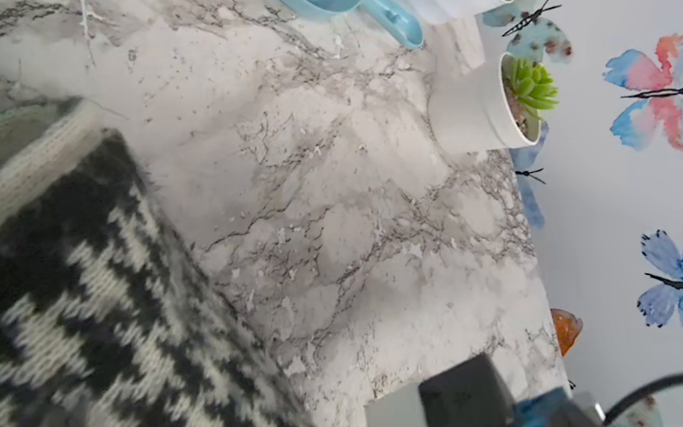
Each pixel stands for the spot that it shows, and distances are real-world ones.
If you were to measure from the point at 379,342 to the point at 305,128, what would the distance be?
16.6cm

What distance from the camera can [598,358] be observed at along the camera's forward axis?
2.564 ft

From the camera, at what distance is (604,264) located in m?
0.764

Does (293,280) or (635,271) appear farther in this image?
(635,271)

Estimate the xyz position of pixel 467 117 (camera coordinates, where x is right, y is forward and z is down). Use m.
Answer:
(0.126, 0.553, -0.093)

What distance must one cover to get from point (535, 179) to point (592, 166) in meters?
0.075

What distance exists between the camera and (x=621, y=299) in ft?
2.487

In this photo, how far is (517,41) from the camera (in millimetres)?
786

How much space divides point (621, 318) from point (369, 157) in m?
0.463

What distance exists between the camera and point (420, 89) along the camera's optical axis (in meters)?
0.583

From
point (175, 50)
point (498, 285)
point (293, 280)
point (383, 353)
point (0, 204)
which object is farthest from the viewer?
point (498, 285)

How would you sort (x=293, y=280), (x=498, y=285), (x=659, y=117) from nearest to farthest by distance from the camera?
(x=293, y=280) < (x=498, y=285) < (x=659, y=117)

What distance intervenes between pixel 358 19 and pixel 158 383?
1.355 feet

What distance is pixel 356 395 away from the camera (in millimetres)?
414

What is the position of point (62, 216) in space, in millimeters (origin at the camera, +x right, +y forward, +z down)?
(-77, 146, 1)

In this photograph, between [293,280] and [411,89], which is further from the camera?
[411,89]

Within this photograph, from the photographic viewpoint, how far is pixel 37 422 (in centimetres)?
8.5

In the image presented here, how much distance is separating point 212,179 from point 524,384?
44.8 cm

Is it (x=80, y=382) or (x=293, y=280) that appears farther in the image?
(x=293, y=280)

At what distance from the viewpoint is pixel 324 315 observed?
40.1 cm

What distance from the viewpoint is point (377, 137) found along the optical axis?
0.499 meters

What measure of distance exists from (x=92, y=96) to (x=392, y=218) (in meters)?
0.284

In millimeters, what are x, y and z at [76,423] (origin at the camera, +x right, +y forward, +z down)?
(-44, 92, 32)
